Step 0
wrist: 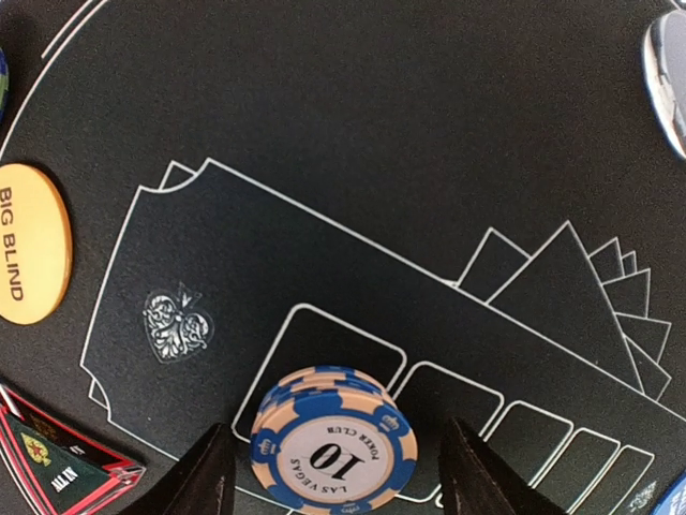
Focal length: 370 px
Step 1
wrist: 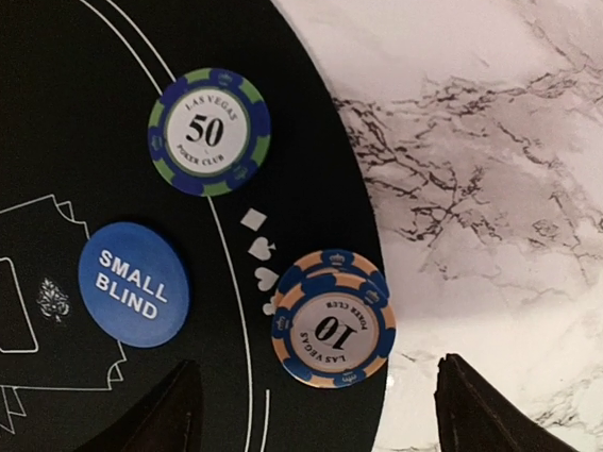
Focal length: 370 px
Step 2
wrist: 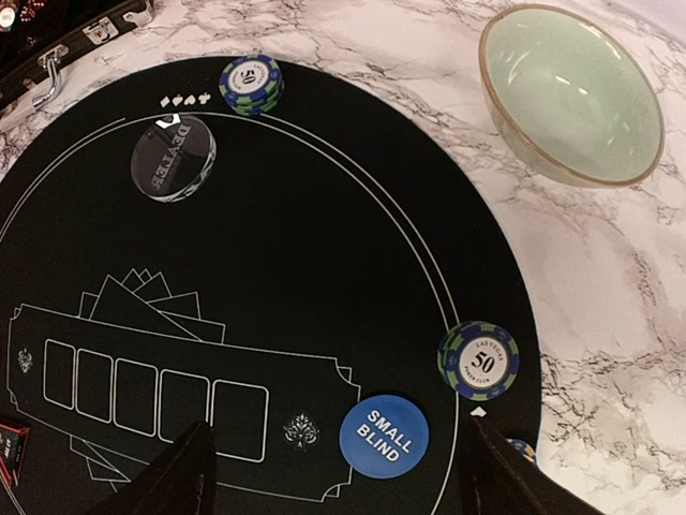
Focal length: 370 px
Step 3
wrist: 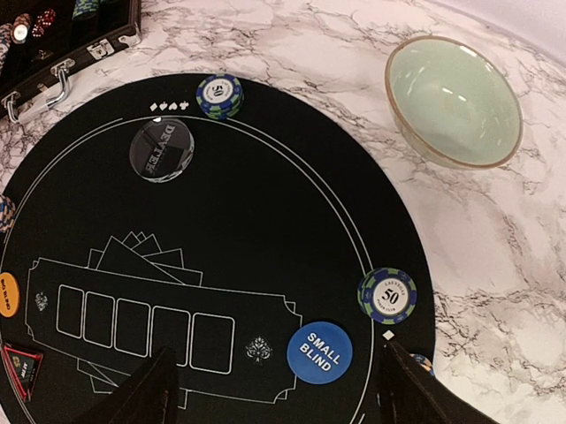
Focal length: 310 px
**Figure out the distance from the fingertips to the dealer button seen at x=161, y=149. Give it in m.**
0.213

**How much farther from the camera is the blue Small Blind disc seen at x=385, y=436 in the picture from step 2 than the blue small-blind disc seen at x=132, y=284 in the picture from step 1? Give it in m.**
0.059

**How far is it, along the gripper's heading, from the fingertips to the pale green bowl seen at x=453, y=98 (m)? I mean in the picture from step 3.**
0.177

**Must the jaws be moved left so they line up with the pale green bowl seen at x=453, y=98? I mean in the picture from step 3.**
no

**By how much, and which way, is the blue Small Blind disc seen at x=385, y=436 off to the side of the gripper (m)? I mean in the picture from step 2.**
right: 0.027

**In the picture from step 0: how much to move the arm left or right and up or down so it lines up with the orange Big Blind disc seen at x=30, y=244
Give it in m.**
left: 0.089 and up: 0.054

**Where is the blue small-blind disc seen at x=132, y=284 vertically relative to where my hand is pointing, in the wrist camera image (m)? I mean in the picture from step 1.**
up: 0.004

